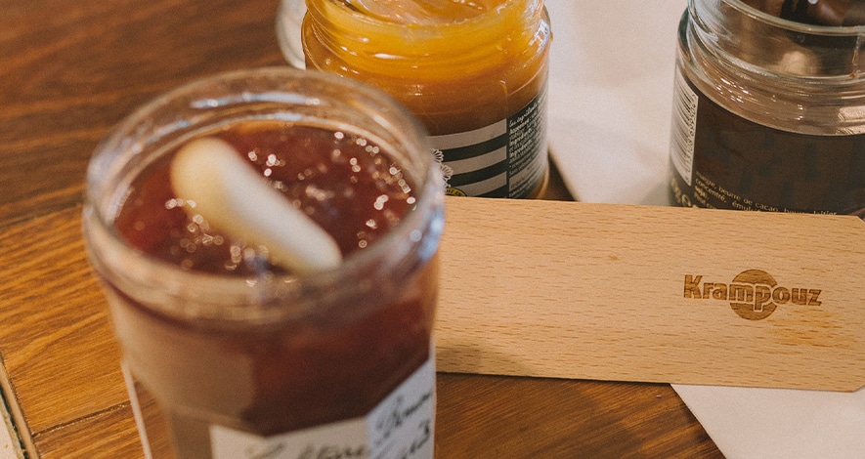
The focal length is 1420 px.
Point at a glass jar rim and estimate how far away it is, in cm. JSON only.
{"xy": [264, 284], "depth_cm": 26.7}
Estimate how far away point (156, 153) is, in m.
0.316
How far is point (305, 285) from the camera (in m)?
0.269
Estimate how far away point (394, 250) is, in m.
0.278
